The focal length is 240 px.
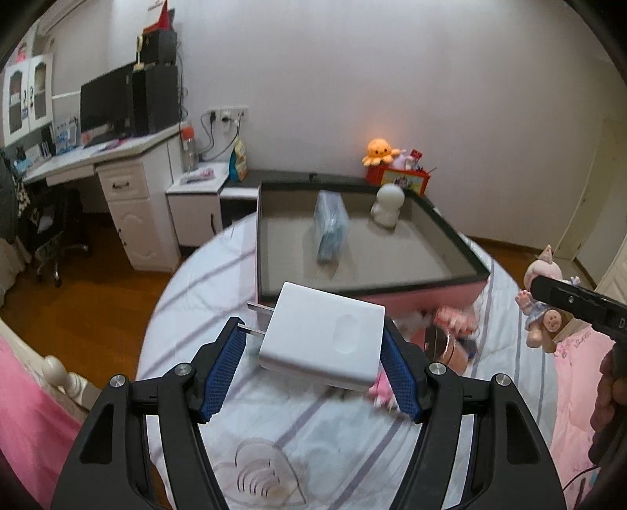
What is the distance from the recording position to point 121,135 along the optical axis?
89.1cm

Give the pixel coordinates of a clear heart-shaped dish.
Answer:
[262, 475]

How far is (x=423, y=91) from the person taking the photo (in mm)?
1023

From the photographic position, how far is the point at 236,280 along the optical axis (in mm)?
269

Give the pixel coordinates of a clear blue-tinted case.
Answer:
(331, 225)

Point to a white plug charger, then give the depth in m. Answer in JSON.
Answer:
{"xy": [323, 337], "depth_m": 0.093}

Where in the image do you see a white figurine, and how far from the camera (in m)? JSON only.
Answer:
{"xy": [388, 204], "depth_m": 0.363}

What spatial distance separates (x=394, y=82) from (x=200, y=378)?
1.47m

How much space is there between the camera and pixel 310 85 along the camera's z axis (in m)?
1.04

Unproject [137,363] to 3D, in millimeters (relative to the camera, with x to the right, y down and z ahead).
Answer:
(-728, 451, 769)

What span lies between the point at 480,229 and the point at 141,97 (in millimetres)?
2427

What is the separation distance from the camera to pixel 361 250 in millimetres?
330

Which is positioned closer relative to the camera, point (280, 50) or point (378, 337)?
point (378, 337)

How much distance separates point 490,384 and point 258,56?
1.43 metres

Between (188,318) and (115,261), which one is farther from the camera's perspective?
(115,261)

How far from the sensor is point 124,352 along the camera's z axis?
30.92 inches

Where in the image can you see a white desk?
[101,156]

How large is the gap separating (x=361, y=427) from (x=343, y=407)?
0.02m

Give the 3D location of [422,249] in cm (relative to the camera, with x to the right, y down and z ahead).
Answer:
(18.0, -1.4, 35.0)

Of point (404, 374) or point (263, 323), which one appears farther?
point (263, 323)

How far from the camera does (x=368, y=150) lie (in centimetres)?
118.0

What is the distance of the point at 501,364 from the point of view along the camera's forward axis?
0.19 m
